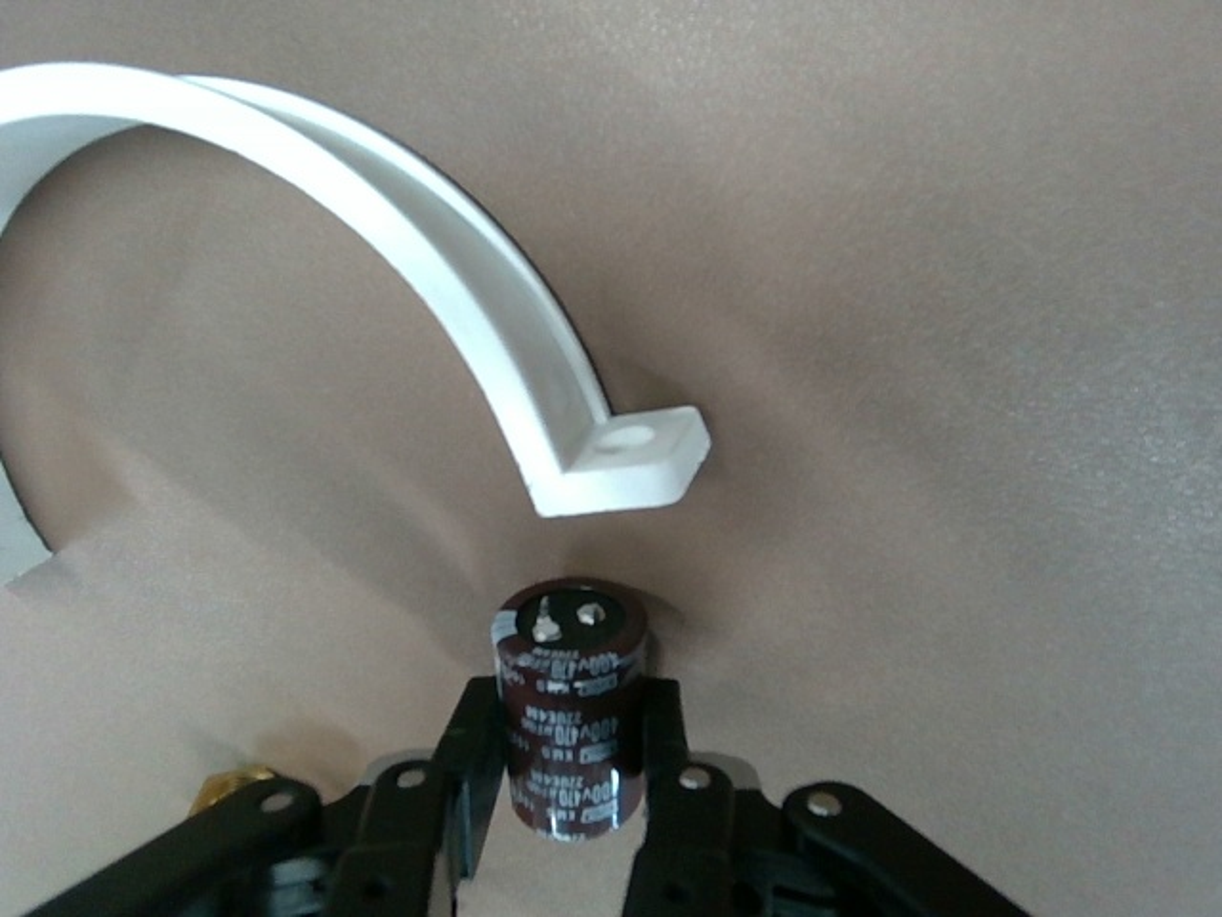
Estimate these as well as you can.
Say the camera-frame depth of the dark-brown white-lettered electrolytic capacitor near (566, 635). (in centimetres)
13.7 centimetres
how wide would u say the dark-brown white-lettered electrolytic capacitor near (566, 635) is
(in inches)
1.0 inches
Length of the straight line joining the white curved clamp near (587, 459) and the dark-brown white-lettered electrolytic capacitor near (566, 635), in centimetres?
3.6 centimetres
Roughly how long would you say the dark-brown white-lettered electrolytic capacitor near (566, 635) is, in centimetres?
5.0 centimetres
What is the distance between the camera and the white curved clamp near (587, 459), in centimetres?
12.3 centimetres
